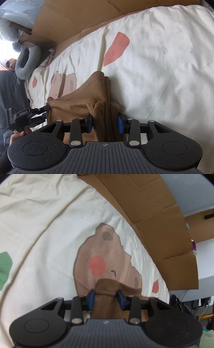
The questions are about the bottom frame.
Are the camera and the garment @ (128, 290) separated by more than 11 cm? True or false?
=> true
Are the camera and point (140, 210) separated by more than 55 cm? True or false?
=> false
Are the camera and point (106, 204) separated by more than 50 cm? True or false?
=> false
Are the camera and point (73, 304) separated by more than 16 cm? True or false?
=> false
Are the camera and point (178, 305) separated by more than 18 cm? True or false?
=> true
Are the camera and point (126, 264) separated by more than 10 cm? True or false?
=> true
